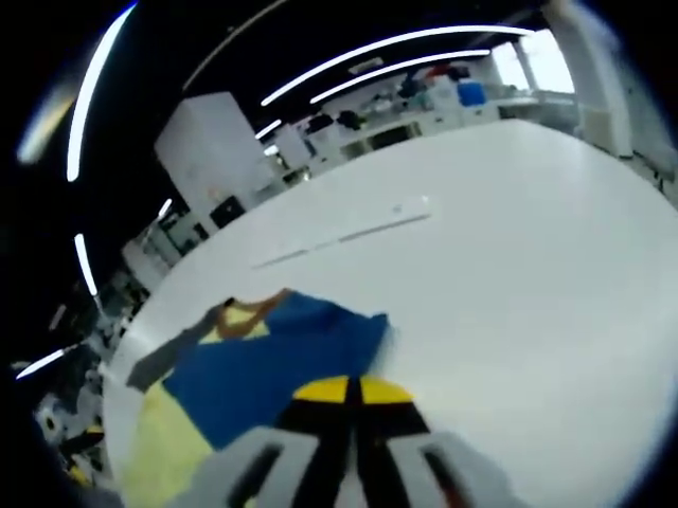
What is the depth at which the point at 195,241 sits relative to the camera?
4.47 meters

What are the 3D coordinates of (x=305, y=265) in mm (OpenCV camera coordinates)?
(-58, -11, 291)

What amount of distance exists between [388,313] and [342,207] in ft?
0.92

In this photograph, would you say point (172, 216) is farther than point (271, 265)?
Yes

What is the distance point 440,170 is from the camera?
345 millimetres

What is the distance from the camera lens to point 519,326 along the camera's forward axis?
105 mm

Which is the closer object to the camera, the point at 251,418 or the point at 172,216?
the point at 251,418

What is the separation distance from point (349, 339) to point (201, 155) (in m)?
3.04

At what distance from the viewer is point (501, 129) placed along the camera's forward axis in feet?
1.46

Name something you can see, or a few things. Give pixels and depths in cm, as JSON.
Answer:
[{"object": "thin white strip", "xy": [344, 235], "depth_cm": 30.0}]

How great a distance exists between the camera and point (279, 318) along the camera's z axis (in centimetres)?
20.4

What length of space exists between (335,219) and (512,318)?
0.31m

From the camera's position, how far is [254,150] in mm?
2630

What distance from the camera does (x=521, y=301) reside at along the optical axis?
11.6 centimetres

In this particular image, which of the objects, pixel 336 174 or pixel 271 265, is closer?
pixel 271 265

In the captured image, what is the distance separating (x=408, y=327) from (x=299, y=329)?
0.09 metres

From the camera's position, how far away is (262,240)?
1.601ft

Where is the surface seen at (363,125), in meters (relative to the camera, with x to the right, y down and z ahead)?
(0.331, -3.311, 4.153)
